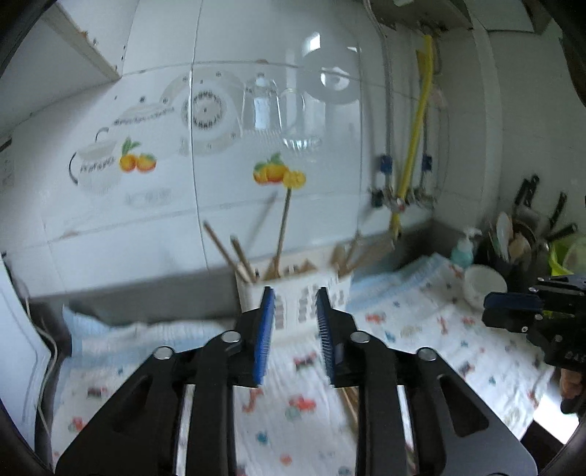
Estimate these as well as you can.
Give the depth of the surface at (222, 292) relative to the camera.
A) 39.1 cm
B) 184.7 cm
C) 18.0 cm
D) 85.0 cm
A)
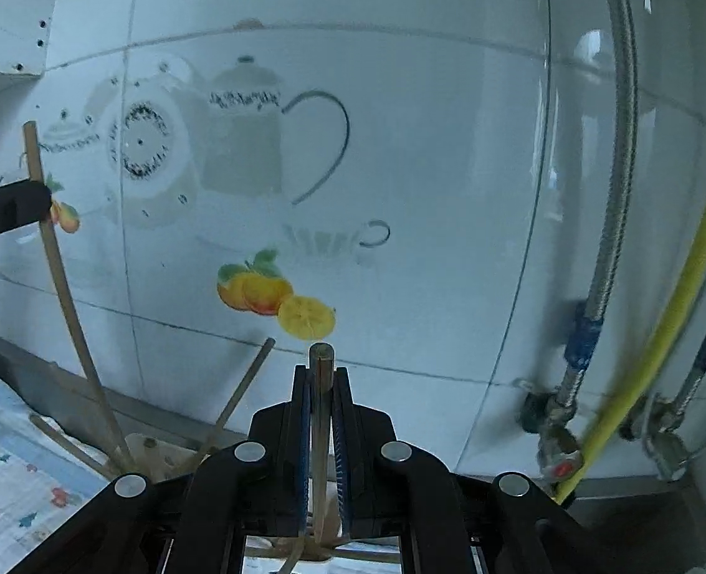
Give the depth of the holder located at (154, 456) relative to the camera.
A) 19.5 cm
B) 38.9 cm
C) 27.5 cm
C)
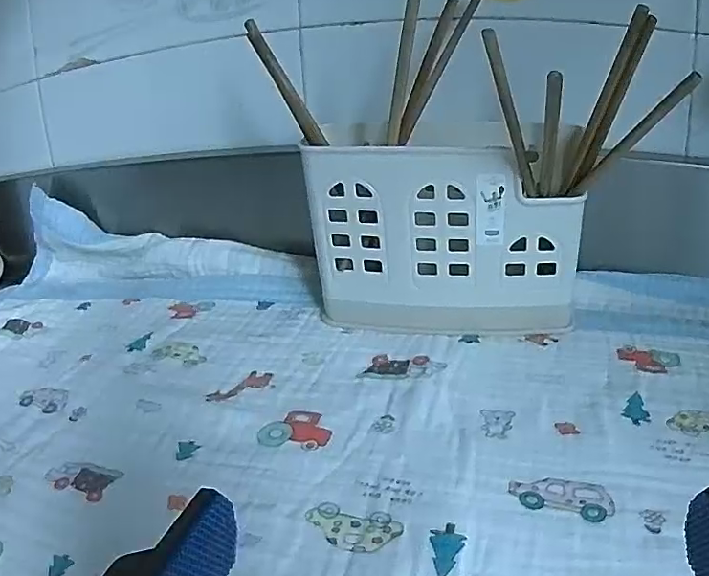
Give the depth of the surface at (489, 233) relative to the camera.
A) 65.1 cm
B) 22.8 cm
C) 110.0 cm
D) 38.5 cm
D)
